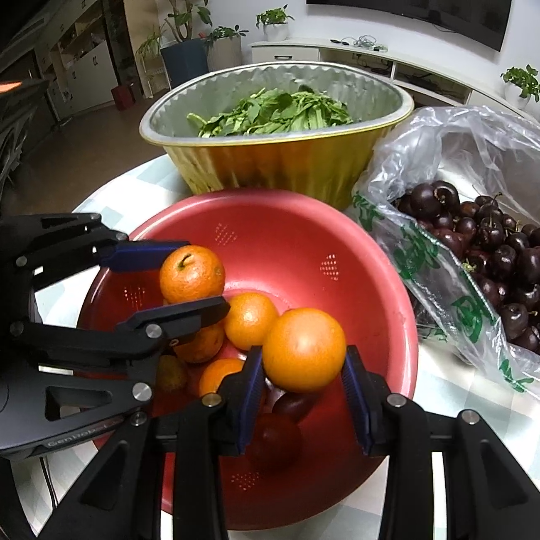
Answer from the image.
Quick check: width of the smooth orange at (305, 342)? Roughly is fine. About 0.04m
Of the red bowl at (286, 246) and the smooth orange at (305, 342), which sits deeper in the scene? The red bowl
